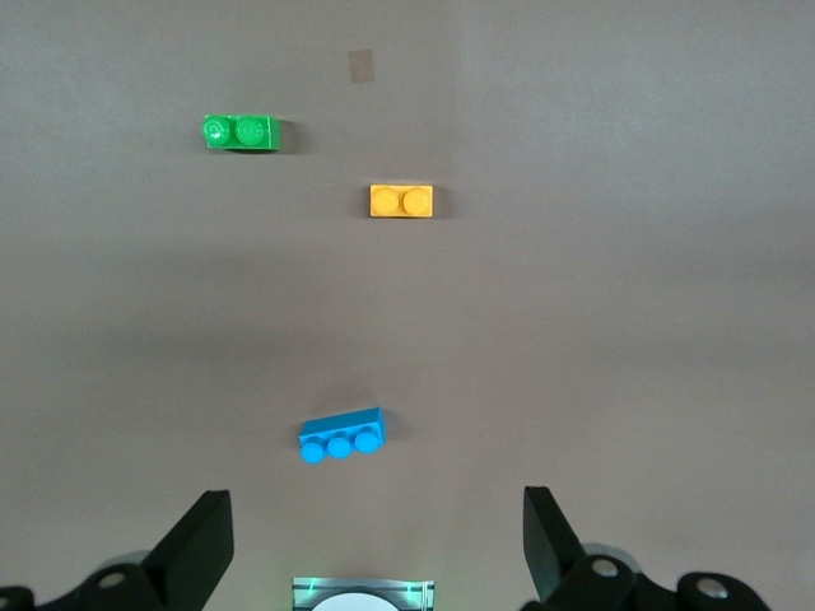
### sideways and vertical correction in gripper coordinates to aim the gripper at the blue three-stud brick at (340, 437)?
left: 72 millimetres, down: 117 millimetres

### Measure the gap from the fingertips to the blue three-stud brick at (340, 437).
416 millimetres

